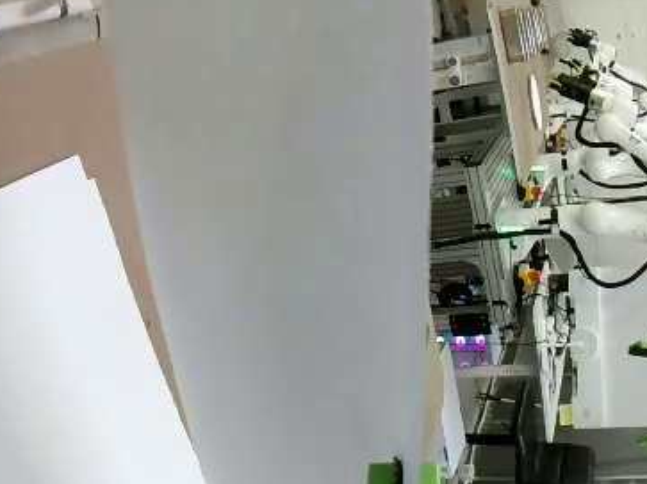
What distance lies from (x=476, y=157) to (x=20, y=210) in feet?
6.338

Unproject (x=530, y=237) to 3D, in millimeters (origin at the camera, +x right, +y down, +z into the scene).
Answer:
(716, -25, 2159)

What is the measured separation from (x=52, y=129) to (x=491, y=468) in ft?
11.137

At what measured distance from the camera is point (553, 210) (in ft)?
6.879

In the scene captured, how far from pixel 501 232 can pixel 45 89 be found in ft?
6.109

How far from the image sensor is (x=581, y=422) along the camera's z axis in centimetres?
215.0

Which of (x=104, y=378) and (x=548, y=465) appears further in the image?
(x=548, y=465)

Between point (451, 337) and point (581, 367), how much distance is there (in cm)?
51.3

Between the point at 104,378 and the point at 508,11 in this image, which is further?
the point at 508,11

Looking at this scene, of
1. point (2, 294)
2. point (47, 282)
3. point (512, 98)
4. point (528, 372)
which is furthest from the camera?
point (528, 372)

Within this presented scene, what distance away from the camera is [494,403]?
11.446ft

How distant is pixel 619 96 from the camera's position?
77.78 inches

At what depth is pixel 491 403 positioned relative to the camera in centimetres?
349.6

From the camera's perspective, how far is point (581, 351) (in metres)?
2.178

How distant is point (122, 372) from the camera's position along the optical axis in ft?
1.221

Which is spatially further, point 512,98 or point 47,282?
point 512,98

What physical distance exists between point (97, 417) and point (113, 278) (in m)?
0.084

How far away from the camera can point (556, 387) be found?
2.256 m

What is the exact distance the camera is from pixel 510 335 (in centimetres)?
237.7

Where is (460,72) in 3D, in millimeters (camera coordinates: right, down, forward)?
(745, -960, 3447)

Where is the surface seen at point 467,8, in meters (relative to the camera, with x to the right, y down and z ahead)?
(0.899, -1.532, 3.910)

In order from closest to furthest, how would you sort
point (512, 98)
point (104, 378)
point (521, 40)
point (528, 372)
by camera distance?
1. point (104, 378)
2. point (512, 98)
3. point (521, 40)
4. point (528, 372)

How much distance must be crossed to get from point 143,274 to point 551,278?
211.3 cm
